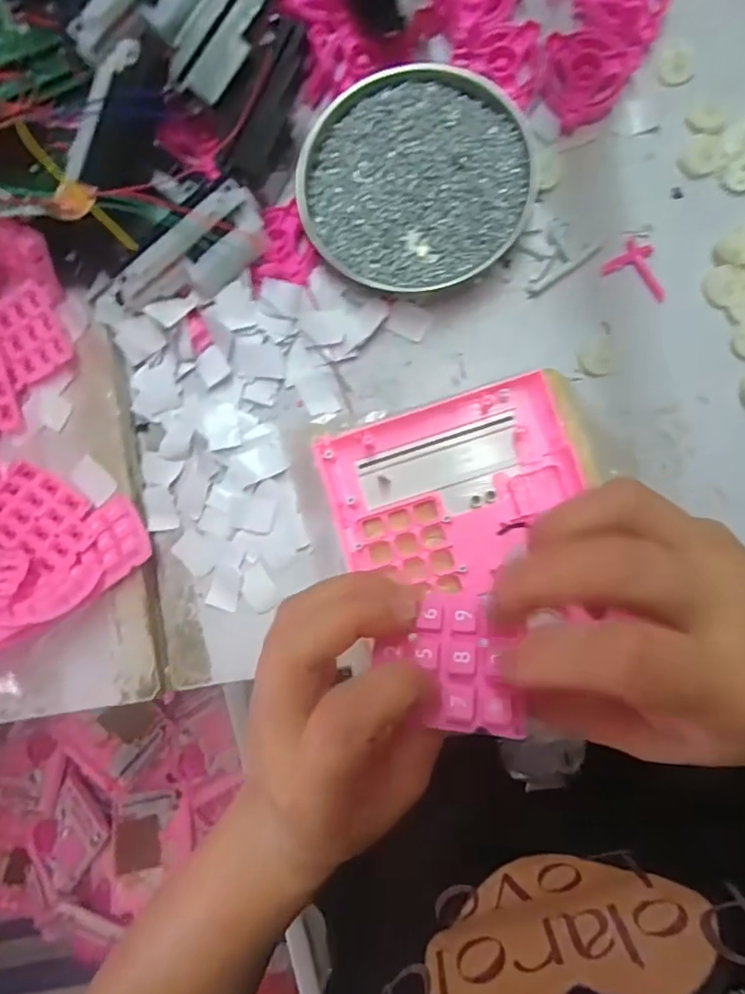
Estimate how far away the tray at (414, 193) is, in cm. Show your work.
Edges: (295, 178), (536, 178)
Physical size ≈ 14.6 cm
Size in pixels = 536 - 295 = 241 px
Focal length ≈ 570 px
Distance from the camera = focal length * physical size / size in pixels = 570 * 14.6 / 241 = 34.5 cm
